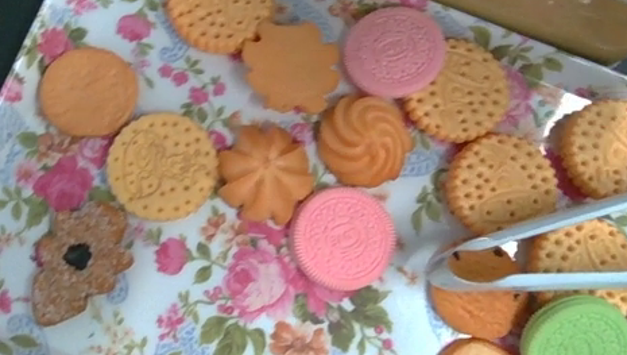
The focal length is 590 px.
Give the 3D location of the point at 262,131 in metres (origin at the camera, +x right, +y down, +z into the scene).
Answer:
(-0.023, -0.020, 0.260)

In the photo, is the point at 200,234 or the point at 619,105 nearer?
the point at 200,234

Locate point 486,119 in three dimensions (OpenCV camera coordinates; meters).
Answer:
(0.075, -0.026, 0.270)

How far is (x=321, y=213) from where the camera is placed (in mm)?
256

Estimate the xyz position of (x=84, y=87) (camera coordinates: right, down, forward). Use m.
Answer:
(-0.102, -0.040, 0.249)

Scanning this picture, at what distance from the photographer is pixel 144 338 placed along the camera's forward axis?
0.798 feet

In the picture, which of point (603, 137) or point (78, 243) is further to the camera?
point (603, 137)

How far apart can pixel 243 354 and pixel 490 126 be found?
146 mm

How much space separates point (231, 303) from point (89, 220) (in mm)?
70

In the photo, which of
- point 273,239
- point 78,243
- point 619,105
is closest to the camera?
point 78,243

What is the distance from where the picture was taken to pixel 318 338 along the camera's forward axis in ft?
0.834

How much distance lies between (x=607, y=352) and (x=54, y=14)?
0.276 metres

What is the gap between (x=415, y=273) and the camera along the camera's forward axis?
265 mm

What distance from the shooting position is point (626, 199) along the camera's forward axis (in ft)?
0.878

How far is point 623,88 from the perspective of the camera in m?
0.283

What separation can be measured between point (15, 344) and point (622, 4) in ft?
0.902

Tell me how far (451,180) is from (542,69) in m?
0.071

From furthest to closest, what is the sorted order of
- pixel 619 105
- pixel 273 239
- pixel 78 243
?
pixel 619 105 > pixel 273 239 > pixel 78 243

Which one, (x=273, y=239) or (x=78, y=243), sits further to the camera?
(x=273, y=239)

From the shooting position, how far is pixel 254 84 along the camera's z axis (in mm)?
253

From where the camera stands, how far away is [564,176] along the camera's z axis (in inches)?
11.13

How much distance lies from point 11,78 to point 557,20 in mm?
234

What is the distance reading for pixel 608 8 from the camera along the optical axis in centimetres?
24.4
